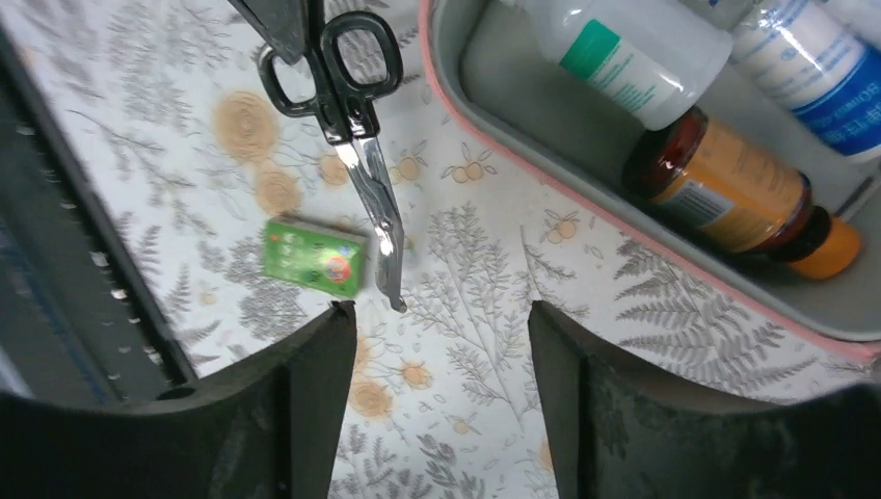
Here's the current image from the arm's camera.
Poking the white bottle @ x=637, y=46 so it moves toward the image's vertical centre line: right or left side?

Right

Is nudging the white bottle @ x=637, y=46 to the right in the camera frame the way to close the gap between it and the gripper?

No

